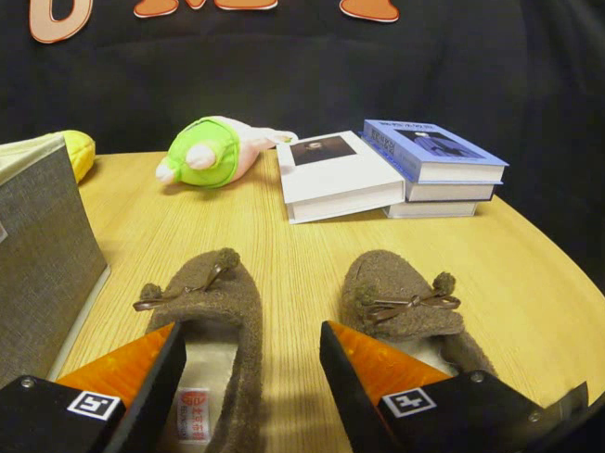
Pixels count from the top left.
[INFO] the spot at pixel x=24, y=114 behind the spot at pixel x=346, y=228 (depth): 16.6 centimeters
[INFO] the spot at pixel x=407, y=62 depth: 64.0 centimeters
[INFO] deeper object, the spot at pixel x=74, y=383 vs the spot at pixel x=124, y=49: The spot at pixel x=124, y=49
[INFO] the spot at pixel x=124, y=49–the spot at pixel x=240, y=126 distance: 46.8 centimeters
